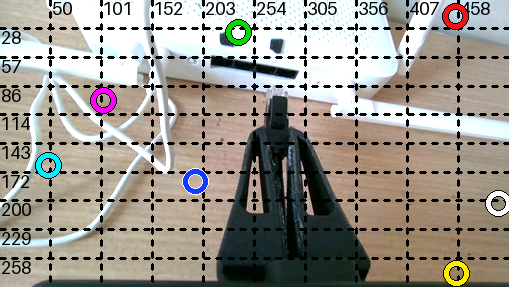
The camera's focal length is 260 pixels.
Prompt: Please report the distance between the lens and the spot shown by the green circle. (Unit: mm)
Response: 153mm

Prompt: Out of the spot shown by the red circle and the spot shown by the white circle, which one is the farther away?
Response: the spot shown by the red circle

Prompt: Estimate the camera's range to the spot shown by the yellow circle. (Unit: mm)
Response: 147mm

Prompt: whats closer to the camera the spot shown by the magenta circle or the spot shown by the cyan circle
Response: the spot shown by the cyan circle

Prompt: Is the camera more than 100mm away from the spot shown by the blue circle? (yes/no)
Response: yes

